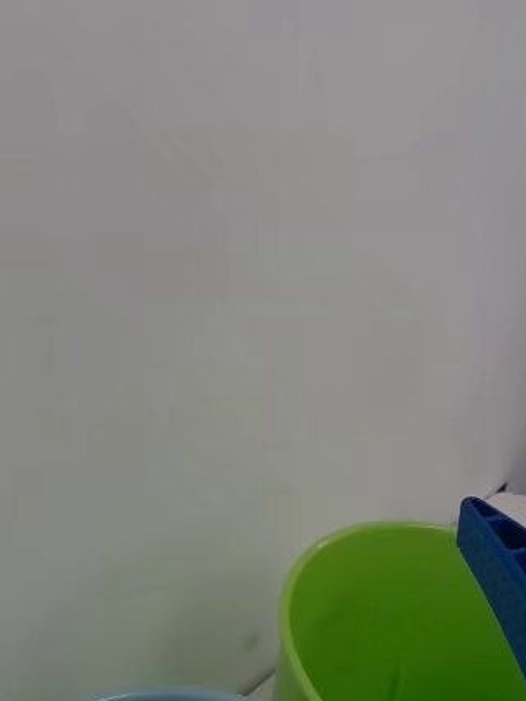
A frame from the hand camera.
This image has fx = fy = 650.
Operator: What's the z-distance of the spot at <520, 129> from the camera? Answer in centimeters.
Robot: About 51.0 cm from the camera.
Operator: How far back from the lens is the spot at <137, 91>? Answer in centimeters.
Robot: 25.2 cm from the camera.
Operator: In terms of depth, which comes first from the camera: the spot at <373, 588> or the spot at <521, 109>?
Robot: The spot at <373, 588>, I think.
Operator: How far from the camera would you say the spot at <134, 310> is? Answer in centimeters.
Robot: Around 29.1 cm.
